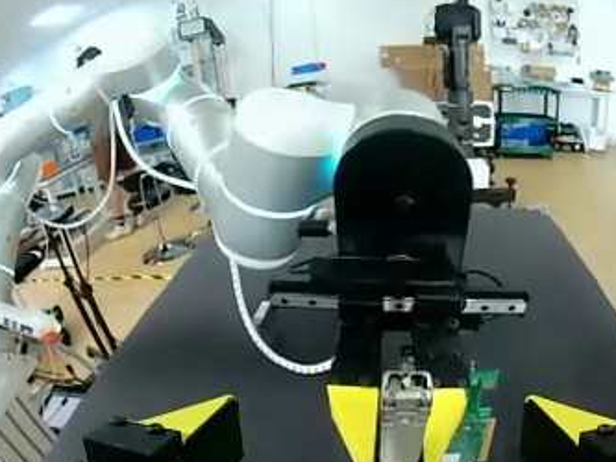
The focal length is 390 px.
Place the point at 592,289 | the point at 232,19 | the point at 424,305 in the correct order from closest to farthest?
the point at 424,305 < the point at 592,289 < the point at 232,19

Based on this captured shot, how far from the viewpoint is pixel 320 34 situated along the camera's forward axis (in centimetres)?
360.0

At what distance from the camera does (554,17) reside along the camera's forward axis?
3.021 meters

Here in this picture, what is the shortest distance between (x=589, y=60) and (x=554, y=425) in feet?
15.053

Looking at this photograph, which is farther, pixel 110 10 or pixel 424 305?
pixel 110 10

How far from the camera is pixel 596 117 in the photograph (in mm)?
3300

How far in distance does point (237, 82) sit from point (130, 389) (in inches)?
156.92

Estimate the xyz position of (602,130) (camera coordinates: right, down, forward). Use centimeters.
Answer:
(309.7, -120.9, 327.1)

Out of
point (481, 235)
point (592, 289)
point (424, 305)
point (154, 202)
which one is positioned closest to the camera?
point (424, 305)

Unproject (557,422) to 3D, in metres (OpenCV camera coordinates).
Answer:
(0.056, 0.045, 0.069)

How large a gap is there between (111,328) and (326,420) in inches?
79.10

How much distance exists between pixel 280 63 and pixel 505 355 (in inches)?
155.02

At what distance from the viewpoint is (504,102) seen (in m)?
3.460

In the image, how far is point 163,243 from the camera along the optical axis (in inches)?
106.64

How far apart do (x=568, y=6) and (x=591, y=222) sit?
2678 mm

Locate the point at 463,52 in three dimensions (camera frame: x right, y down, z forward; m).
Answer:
(0.744, -0.942, 1.749)

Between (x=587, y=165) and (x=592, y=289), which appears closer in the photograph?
(x=592, y=289)

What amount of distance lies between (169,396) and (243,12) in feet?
13.519

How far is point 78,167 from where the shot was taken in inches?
118.20

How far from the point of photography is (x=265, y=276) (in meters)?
0.605

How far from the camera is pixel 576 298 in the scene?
0.411m

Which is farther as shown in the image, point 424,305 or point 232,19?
point 232,19

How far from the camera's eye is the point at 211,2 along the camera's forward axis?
143.53 inches
